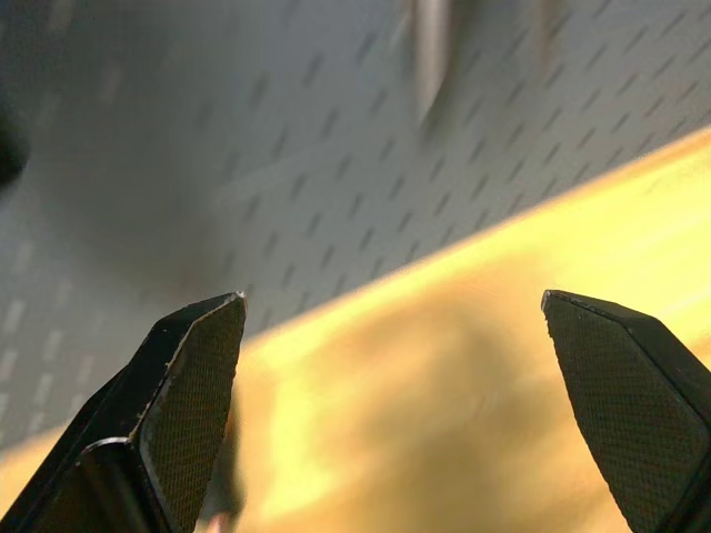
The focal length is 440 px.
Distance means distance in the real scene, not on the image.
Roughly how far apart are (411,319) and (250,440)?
0.109 m

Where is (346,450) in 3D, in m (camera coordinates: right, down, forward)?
(-0.004, 0.088, 0.210)

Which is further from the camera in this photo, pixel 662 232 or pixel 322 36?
pixel 662 232

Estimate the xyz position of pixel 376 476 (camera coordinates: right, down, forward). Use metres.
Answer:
(0.010, 0.096, 0.198)

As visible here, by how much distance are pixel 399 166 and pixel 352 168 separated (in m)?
0.025

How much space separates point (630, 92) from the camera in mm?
246

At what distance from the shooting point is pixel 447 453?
7.76 inches

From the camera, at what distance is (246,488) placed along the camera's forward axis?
0.210 meters

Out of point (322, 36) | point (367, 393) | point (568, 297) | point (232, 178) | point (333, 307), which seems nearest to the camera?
point (568, 297)

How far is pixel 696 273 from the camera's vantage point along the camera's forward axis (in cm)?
22.4

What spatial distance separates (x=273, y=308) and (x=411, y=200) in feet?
0.326

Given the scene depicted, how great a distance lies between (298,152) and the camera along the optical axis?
0.194 metres

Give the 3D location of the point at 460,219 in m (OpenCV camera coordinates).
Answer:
(0.063, -0.029, 0.260)

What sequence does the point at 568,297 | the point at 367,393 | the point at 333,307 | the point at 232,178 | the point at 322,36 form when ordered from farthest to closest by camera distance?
the point at 333,307 > the point at 367,393 > the point at 232,178 > the point at 322,36 > the point at 568,297

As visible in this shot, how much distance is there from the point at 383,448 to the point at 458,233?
0.132 meters

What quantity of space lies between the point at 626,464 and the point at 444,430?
13.8 cm

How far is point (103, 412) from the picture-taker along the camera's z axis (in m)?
0.060

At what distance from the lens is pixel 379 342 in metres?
0.246

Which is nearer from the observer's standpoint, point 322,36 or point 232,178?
point 322,36

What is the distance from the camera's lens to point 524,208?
0.275 meters

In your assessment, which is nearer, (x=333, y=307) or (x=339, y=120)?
(x=339, y=120)

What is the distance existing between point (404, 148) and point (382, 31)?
0.187 ft

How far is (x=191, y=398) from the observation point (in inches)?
2.82
